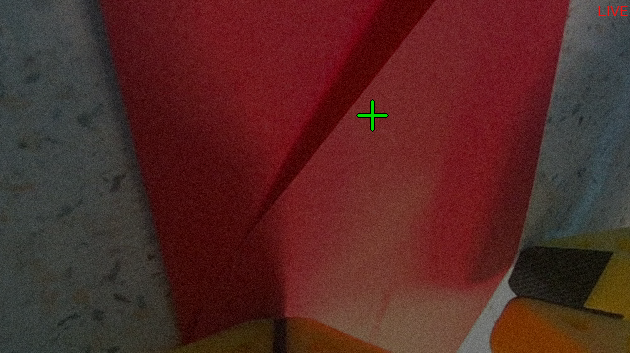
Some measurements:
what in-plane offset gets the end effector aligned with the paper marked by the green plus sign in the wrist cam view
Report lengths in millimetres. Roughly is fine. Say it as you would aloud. Sixteen millimetres to the right; forty-three millimetres up
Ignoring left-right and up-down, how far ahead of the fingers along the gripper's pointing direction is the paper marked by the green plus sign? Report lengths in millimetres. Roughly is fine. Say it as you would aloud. Ten millimetres
